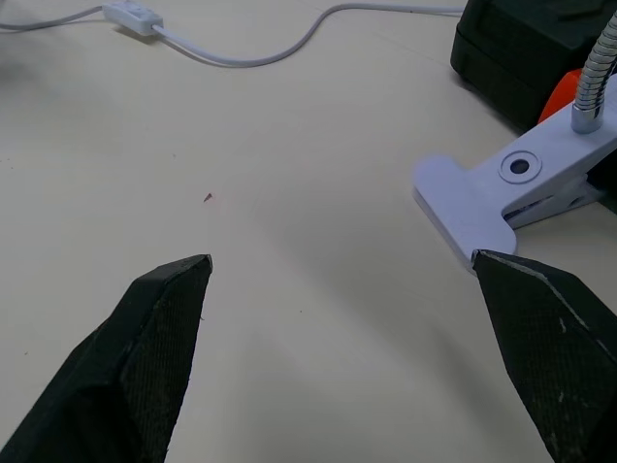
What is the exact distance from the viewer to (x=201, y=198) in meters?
0.22

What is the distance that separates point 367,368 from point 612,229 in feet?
0.56

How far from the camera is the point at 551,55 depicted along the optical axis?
0.22 m

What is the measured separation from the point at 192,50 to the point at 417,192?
0.24 meters

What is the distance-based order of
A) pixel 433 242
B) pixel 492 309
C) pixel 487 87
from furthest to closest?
pixel 487 87 → pixel 433 242 → pixel 492 309

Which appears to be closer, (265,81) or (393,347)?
(393,347)

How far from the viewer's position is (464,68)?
289mm

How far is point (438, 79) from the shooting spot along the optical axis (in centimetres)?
30.8

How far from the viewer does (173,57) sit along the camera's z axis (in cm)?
32.1

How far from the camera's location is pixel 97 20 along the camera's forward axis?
361 mm

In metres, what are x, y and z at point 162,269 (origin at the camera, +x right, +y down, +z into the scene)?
(-0.033, 0.009, 0.086)

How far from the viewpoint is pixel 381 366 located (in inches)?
5.99

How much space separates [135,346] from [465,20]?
306 mm

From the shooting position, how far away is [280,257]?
0.636 ft

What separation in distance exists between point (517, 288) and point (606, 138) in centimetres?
14.4

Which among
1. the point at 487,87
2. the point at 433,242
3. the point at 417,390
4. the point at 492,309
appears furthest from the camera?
the point at 487,87

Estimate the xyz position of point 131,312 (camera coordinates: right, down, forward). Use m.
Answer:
(-0.031, 0.014, 0.067)

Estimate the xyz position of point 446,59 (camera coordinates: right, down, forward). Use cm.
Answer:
(11.9, -14.7, 32.7)

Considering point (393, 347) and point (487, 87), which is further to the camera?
point (487, 87)

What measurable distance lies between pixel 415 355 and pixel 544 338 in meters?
0.09

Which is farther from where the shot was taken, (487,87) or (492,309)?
(487,87)

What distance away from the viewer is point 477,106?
286 millimetres

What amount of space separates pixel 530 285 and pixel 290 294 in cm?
11.5
